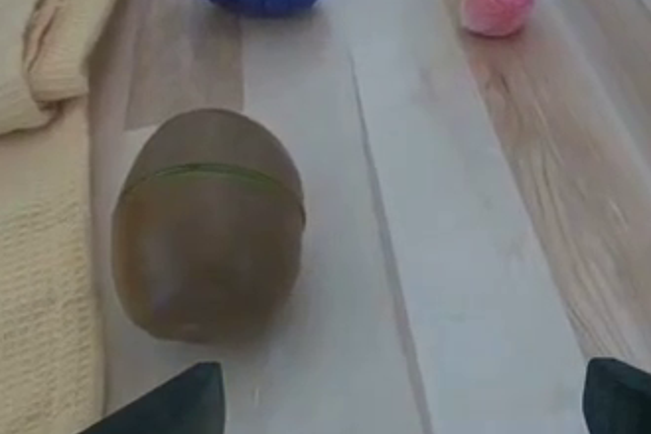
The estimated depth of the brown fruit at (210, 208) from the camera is 155 mm.
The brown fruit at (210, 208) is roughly 48 mm across.
